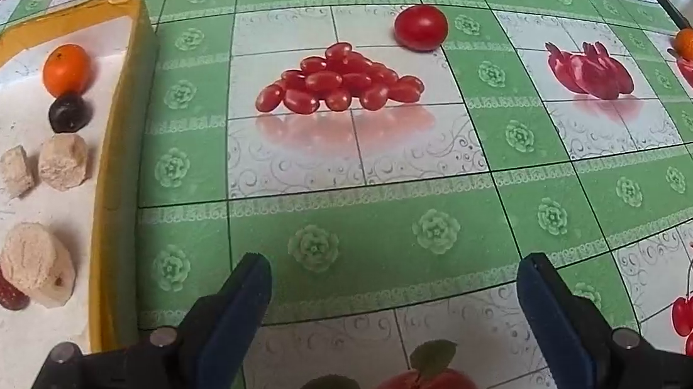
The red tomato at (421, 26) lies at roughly 0.223 meters from the camera.
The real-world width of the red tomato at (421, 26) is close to 0.033 meters.
